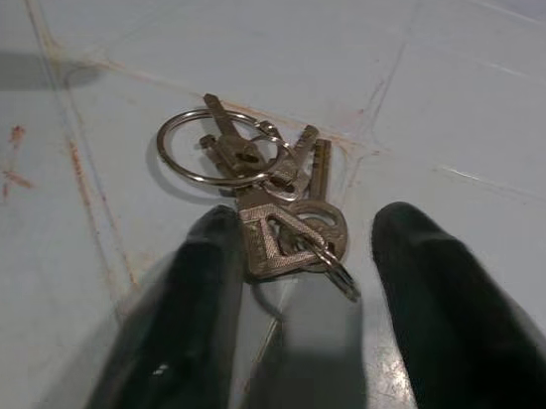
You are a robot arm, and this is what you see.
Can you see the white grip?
No.
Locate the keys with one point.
[261, 198]
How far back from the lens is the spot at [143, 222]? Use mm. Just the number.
113
